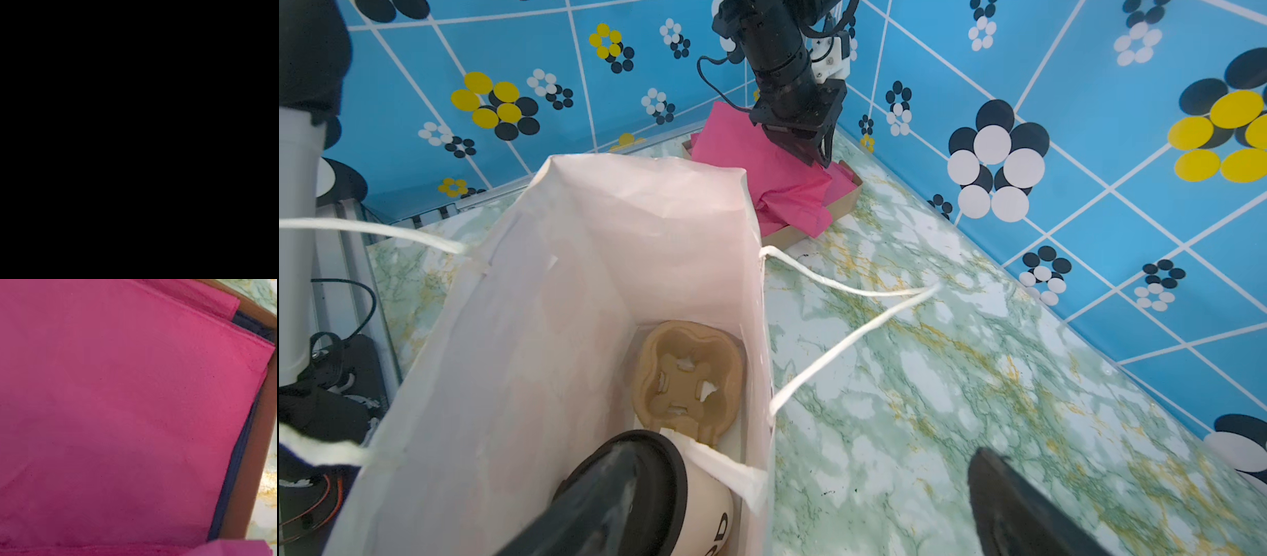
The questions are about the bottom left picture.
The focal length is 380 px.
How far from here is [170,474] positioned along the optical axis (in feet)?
0.518

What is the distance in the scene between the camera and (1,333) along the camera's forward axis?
142 millimetres

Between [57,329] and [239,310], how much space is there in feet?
0.229

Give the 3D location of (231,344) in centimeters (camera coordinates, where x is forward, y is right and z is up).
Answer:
(14.9, 3.9, 2.8)

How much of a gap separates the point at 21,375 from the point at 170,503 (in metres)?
0.074

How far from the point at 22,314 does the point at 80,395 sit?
0.033 metres

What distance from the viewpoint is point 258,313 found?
0.469 feet

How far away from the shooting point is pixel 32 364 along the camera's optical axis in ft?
0.476

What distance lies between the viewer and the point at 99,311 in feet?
0.473

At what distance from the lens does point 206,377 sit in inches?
6.00

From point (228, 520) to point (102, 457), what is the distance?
0.195ft

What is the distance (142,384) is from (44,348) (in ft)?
0.123

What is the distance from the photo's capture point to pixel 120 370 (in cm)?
14.9

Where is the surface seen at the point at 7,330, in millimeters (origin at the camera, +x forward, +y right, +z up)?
(142, -44, 29)

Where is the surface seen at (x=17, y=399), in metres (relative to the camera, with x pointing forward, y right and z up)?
(0.146, -0.041, 0.007)

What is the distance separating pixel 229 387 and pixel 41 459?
77 mm

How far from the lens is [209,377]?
0.499 feet

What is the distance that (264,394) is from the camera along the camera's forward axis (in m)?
0.154
